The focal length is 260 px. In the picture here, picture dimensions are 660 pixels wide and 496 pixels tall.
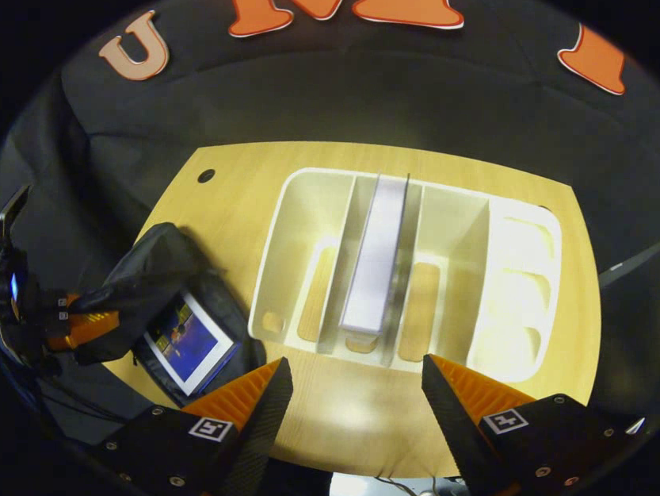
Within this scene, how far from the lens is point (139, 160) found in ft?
2.484

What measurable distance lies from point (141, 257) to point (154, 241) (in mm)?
48

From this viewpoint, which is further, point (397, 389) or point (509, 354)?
point (397, 389)

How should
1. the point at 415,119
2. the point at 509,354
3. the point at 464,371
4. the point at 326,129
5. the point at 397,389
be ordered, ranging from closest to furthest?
1. the point at 464,371
2. the point at 509,354
3. the point at 397,389
4. the point at 415,119
5. the point at 326,129

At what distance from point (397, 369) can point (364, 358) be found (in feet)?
0.182

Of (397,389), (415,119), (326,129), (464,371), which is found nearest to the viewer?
(464,371)

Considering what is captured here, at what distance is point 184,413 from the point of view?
67 mm

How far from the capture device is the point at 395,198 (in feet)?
0.695

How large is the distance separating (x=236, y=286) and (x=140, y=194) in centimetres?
80.1

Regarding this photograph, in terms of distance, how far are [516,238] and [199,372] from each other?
1.706 feet

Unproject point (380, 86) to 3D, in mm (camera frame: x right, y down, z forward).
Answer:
(81, -321, 356)

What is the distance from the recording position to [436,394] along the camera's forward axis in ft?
0.340

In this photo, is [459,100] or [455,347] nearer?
[455,347]

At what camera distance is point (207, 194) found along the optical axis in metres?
0.593

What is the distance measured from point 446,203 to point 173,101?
0.678 m

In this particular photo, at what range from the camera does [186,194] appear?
618 mm

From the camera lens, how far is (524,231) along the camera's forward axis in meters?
0.236

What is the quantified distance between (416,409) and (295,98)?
2.189 ft

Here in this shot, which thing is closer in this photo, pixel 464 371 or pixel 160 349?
pixel 464 371

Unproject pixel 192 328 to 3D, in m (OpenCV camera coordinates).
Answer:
(-0.239, 0.152, 0.377)

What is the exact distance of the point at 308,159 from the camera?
22.69 inches

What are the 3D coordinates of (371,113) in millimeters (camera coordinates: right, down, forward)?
(76, -302, 436)

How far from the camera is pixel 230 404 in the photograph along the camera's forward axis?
0.087 m
